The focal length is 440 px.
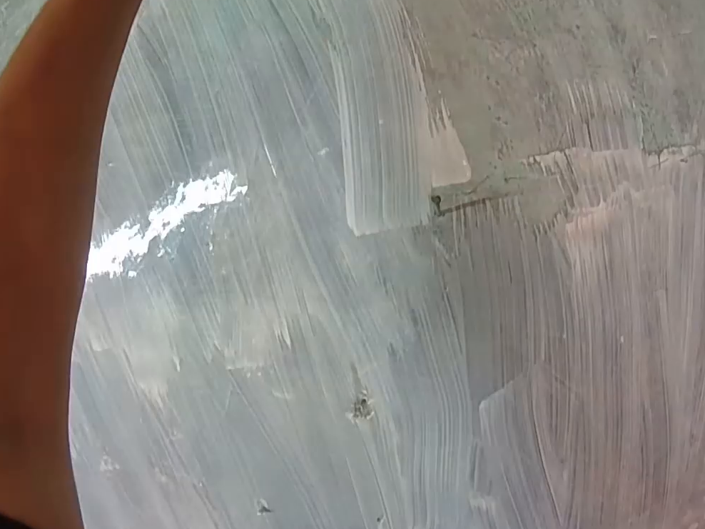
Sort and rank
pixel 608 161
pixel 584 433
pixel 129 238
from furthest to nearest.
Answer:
pixel 129 238 → pixel 584 433 → pixel 608 161

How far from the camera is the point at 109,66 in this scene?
0.186m

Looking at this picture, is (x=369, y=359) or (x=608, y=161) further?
(x=369, y=359)

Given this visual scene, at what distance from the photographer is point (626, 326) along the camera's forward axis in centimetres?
32.6

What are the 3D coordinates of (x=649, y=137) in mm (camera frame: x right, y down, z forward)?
(246, -118, 297)

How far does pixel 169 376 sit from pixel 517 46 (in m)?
0.468

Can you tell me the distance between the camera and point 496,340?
35.6 cm

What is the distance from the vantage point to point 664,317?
316 mm

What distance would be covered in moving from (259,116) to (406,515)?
417 millimetres

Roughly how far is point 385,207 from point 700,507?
1.595ft

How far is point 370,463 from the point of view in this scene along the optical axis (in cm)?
40.2

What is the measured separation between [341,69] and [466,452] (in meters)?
0.363

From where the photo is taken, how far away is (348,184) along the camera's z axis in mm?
365

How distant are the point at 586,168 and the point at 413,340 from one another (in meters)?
0.210

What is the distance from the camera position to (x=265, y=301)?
15.73 inches

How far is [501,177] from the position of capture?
13.17 inches

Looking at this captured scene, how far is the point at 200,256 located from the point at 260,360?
0.116 m

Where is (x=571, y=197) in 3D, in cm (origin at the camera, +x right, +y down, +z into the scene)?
(17.6, -6.0, 32.4)

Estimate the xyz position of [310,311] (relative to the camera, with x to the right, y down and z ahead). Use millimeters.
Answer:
(-37, 42, 391)

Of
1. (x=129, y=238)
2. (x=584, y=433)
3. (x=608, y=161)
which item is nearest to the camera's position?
(x=608, y=161)

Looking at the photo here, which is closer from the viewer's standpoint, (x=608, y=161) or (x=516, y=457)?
(x=608, y=161)

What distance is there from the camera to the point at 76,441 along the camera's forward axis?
1.640 ft

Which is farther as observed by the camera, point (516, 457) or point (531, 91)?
point (516, 457)
